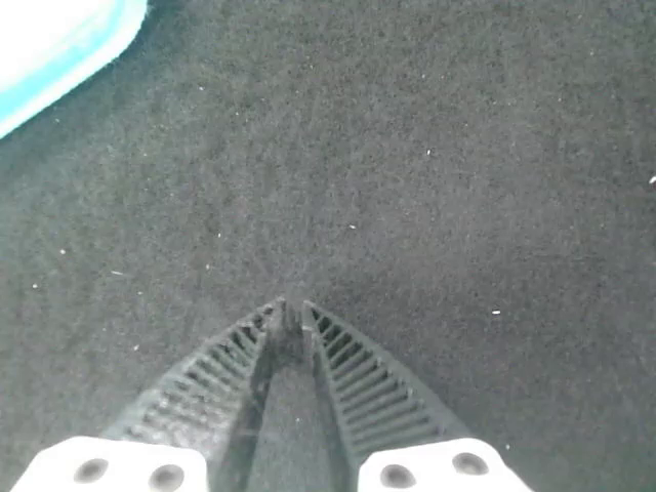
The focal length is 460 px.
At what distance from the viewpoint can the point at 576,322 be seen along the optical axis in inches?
5.20

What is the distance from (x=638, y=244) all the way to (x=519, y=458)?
0.069 m

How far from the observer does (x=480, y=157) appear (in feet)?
0.455

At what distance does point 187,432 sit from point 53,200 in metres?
0.104

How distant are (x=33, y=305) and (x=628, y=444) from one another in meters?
0.183

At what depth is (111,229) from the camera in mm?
148

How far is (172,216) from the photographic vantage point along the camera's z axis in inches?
5.77

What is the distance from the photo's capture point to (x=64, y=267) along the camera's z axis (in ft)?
0.486

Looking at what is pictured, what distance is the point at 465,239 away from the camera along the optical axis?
13.7 centimetres

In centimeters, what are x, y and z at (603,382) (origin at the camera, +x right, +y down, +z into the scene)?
(7.5, 3.8, 13.0)

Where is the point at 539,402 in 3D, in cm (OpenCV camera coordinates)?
(5.8, 4.4, 13.1)

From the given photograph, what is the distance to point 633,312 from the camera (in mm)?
131

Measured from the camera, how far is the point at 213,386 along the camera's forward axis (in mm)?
94

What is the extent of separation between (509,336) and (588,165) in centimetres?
5.5

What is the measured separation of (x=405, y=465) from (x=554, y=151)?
0.104m

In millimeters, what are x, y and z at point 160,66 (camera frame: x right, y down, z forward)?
(-57, -59, 151)

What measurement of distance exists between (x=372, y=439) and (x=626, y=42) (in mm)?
137

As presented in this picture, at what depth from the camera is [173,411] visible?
3.45 inches
